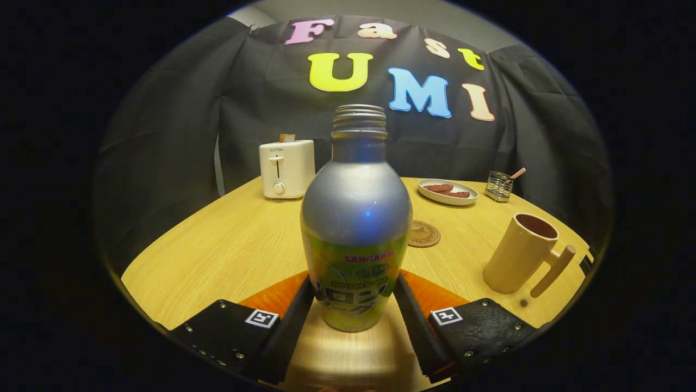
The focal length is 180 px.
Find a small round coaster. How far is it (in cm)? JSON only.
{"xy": [424, 236], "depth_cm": 27.8}
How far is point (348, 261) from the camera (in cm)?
8.4
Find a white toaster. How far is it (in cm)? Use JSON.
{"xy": [286, 158], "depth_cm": 39.5}
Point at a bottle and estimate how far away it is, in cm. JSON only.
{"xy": [356, 215], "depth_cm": 7.8}
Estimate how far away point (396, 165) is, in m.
0.778
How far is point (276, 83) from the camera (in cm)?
59.4
